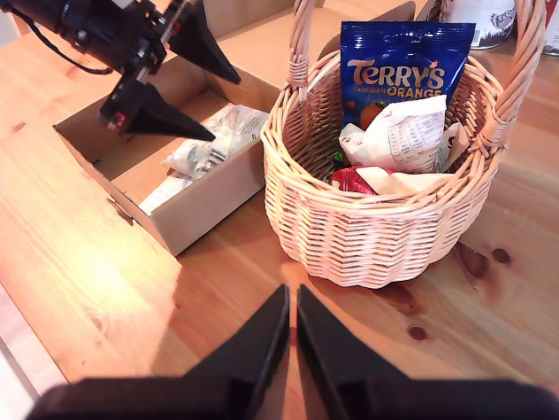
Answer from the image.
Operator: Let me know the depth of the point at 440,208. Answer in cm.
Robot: 25.1 centimetres
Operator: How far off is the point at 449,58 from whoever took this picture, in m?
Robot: 0.331 metres
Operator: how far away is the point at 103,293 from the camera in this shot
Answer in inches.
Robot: 15.2 inches
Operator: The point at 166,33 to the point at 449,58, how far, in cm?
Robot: 25.0 centimetres
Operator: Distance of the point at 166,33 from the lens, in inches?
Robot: 14.6 inches
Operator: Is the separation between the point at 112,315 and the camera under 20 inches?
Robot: Yes
